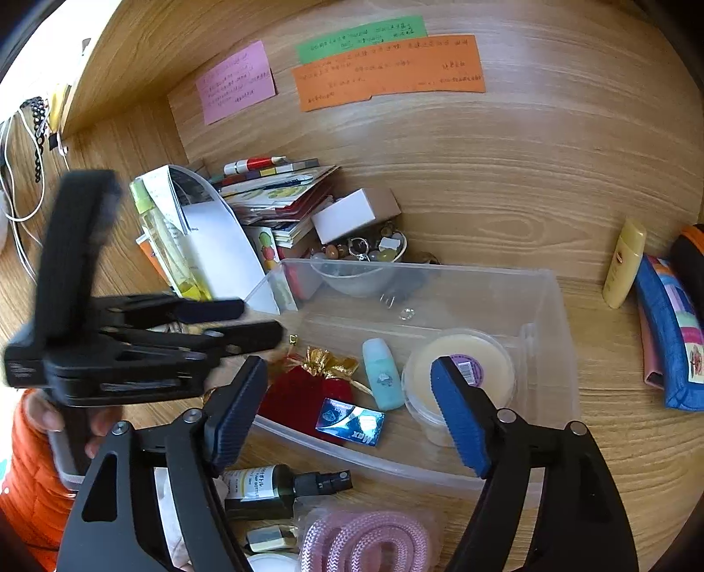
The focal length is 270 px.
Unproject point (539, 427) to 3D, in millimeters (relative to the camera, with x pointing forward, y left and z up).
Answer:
(61, -59, -41)

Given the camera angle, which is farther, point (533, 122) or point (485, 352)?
point (533, 122)

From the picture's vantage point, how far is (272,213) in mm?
251

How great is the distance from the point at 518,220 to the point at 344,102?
0.772 ft

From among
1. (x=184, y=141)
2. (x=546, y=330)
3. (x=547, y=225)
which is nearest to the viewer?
(x=546, y=330)

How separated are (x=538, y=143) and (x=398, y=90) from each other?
154 millimetres

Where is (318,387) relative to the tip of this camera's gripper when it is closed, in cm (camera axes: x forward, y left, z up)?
(7.6, 2.4, -3.8)

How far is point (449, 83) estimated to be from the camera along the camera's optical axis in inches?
7.66

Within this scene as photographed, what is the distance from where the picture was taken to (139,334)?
10.5 centimetres

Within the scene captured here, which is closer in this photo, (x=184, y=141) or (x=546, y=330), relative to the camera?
(x=546, y=330)

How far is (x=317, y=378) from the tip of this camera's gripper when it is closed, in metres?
0.091

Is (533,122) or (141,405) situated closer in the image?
(533,122)

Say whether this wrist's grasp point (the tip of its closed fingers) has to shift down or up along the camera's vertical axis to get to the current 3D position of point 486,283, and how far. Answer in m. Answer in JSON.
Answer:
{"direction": "up", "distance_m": 0.044}

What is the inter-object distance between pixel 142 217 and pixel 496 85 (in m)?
0.425

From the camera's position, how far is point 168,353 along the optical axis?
0.326ft

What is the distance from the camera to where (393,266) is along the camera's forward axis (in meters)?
0.224

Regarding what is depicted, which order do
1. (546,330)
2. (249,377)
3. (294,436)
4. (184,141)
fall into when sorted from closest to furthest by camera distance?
1. (249,377)
2. (294,436)
3. (546,330)
4. (184,141)

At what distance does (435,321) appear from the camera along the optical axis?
254mm

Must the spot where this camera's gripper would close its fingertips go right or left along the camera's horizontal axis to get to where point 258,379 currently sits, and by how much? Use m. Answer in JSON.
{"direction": "left", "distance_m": 0.035}

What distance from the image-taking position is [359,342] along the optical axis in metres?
0.266

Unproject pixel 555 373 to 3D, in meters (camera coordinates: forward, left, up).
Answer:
(0.130, -0.132, -0.051)

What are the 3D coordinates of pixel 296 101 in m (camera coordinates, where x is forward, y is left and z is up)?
(0.267, 0.062, 0.233)

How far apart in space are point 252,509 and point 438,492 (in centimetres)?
12.4

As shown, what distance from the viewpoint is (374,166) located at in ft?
0.955

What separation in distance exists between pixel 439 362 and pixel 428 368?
0.048 m

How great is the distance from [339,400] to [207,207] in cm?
23.4

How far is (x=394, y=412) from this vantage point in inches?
7.80
